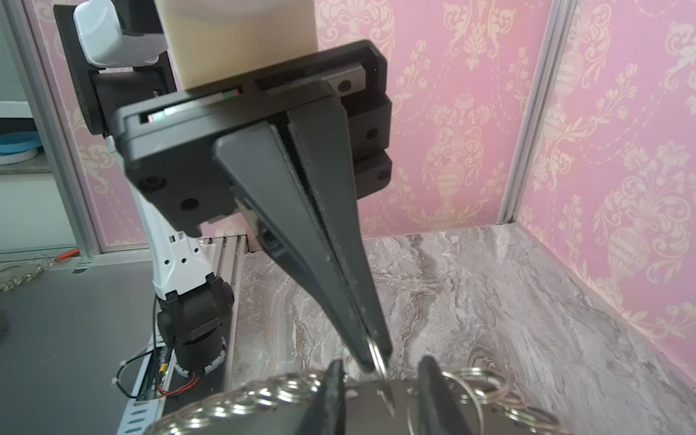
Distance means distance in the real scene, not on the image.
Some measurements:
Measured point to point, point x=525, y=71 and point x=72, y=419 are 101 centimeters apart.
Measured from the camera, the closer of point x=212, y=119 and point x=476, y=42 is point x=212, y=119.
The nearer to the camera, of point x=166, y=135 and point x=350, y=381, is point x=166, y=135.
Checking point x=262, y=215 against point x=525, y=71, the one with less depth is point x=262, y=215.
In camera coordinates, point x=72, y=419 has a depth of 49 centimeters.
